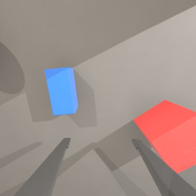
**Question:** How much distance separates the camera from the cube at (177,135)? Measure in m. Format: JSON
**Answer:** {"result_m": 0.119}

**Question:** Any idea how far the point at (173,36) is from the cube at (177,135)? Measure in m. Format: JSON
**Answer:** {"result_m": 0.121}

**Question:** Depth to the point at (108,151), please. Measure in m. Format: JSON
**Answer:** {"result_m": 0.183}

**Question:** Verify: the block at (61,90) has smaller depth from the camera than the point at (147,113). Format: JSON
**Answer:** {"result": true}

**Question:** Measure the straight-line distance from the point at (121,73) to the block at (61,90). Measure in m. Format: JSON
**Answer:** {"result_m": 0.084}

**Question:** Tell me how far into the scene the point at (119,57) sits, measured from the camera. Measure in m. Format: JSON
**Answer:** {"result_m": 0.150}

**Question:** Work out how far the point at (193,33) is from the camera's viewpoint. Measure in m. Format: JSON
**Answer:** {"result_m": 0.147}

